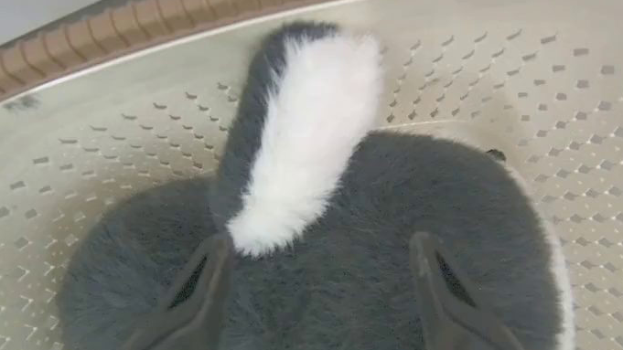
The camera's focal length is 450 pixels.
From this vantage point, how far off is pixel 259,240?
The depth is 16.9 cm.
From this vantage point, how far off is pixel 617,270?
The depth is 19.6 cm.
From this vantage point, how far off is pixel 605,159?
The depth is 18.8 cm.
